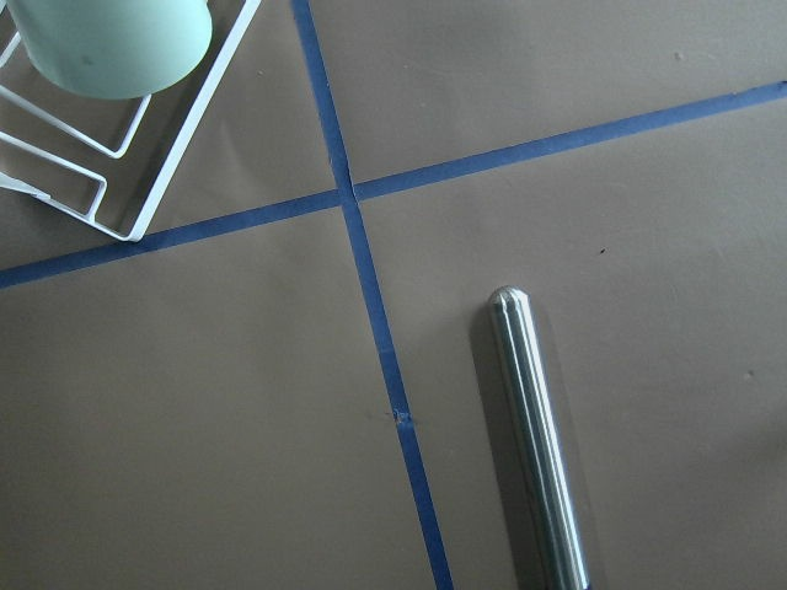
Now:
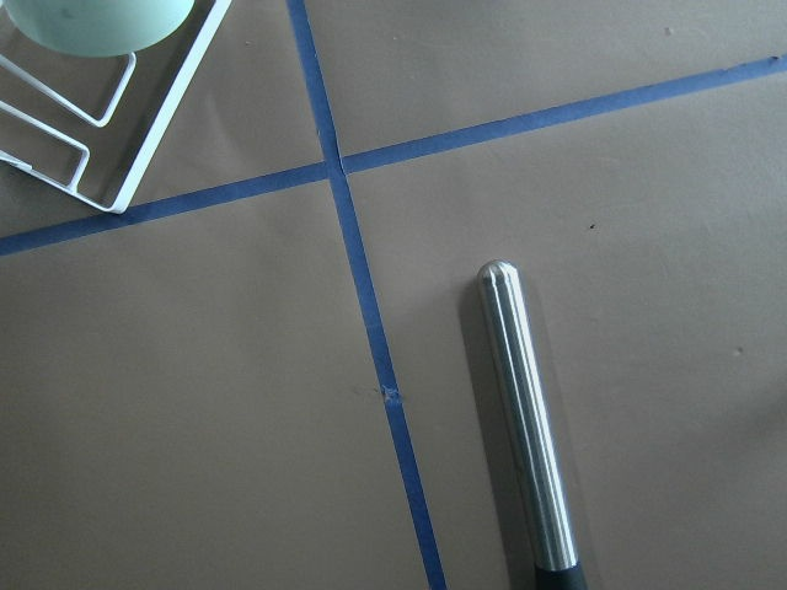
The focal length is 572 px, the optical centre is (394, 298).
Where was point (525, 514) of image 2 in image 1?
[536, 537]
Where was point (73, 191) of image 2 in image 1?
[90, 220]
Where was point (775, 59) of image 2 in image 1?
[784, 83]
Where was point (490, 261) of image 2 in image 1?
[500, 287]
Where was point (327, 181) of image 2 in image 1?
[340, 208]
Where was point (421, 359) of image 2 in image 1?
[432, 383]
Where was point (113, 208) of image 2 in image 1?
[130, 236]
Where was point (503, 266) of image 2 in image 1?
[514, 292]
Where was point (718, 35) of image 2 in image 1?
[728, 59]
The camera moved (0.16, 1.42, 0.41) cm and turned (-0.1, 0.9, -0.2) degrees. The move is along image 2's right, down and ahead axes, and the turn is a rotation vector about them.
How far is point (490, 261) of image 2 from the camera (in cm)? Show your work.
Same point in image 1: (500, 287)
Lens distortion: small
With the camera's turn undone = (500, 287) rotated by (0.1, -0.9, 0.2) degrees = (491, 286)
Disparity in y = 286 - 261 = 25 px
Pixels from centre = 286 - 298 = -12 px
Depth = (focal length * move down - pixels from centre * move ahead) / disparity = (572 * 1.42 - (-12) * 0.41) / 25 = (812.24 - (-4.92)) / 25 = 817.16 / 25 = 32.7 cm
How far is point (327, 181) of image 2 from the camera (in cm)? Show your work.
Same point in image 1: (340, 208)
Lens distortion: small
With the camera's turn undone = (340, 208) rotated by (0.1, -0.9, 0.2) degrees = (331, 207)
Disparity in y = 207 - 181 = 26 px
Pixels from centre = 207 - 298 = -91 px
Depth = (focal length * move down - pixels from centre * move ahead) / disparity = (572 * 1.42 - (-91) * 0.41) / 26 = (812.24 - (-37.31)) / 26 = 849.55 / 26 = 32.7 cm
